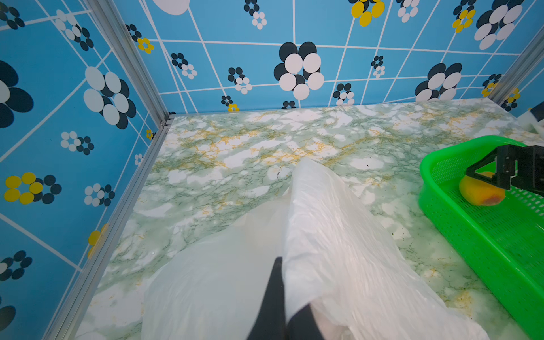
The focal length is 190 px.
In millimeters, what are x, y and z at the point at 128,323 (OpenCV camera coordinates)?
(-233, 233, 286)

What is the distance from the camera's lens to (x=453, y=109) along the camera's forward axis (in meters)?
0.634

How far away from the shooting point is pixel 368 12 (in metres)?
0.505

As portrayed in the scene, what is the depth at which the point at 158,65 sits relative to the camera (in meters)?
0.544

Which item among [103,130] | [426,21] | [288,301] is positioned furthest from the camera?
[426,21]

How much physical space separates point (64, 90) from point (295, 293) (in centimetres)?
53.7

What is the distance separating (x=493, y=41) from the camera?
22.77 inches

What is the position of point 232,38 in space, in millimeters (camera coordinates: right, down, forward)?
(-139, -302, 517)

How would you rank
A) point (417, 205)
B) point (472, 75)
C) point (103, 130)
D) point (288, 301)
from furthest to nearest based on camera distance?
point (472, 75)
point (103, 130)
point (417, 205)
point (288, 301)

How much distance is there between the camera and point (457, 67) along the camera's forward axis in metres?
0.626

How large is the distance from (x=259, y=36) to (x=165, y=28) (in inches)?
9.46

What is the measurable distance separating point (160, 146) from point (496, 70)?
3.623 ft

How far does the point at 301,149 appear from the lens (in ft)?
1.696

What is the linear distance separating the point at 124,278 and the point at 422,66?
905mm

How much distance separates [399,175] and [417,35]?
39.9 cm

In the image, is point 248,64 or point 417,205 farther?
point 248,64

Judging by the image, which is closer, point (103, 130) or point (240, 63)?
point (103, 130)

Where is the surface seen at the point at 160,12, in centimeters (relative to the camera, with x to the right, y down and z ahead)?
(-30.2, -33.0, 46.3)

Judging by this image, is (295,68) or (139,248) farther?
(295,68)

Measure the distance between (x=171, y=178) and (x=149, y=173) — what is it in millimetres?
64

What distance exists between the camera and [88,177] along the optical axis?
0.397 meters

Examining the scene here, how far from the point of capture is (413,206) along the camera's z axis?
407mm

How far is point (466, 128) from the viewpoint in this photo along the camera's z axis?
1.868 feet
